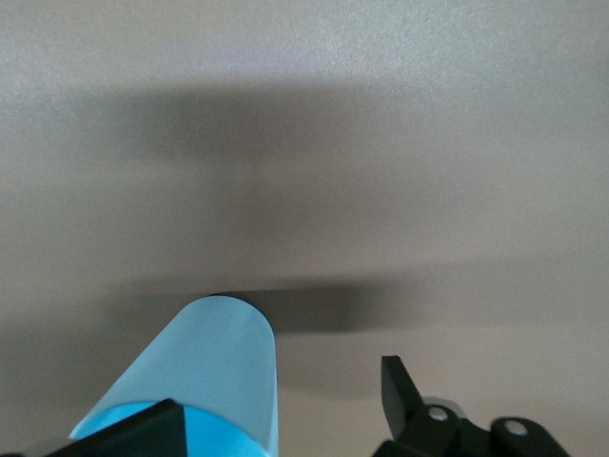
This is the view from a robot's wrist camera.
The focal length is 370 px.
<question>What's the z-distance of the surface at 542,415 from the camera? (in cm) Leave out the unit.</question>
<answer>22.3</answer>
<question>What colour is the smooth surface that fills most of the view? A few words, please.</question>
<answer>Greyish beige</answer>
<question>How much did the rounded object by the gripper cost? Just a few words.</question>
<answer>Can't tell from the photo</answer>
<question>In this image, which is closer: the surface at 162,242 or the pale blue cup near 214,367?</question>
<answer>pale blue cup near 214,367</answer>
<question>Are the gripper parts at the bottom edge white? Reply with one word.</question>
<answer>Black</answer>
